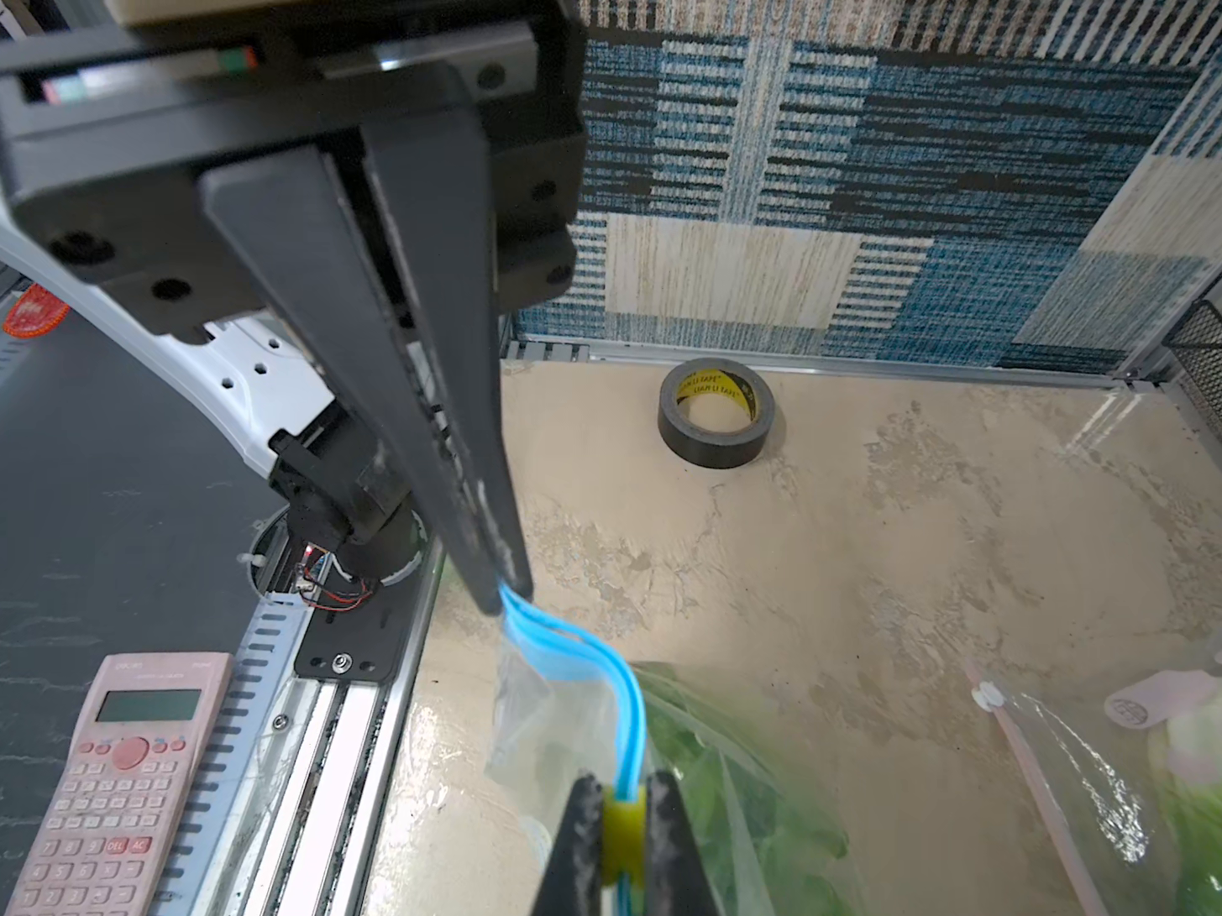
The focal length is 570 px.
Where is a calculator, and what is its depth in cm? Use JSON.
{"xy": [91, 872], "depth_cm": 32.5}
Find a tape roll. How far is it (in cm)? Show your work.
Pixel: (706, 375)
Edges: (658, 413), (774, 413)
Span in the image = 774 - 658 = 116 px
True span ≈ 10.6 cm
Depth = focal length * true span / span in the image = 570 * 10.6 / 116 = 52.1 cm
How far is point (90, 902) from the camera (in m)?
0.32
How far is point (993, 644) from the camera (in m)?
0.43
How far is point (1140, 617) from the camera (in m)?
0.45
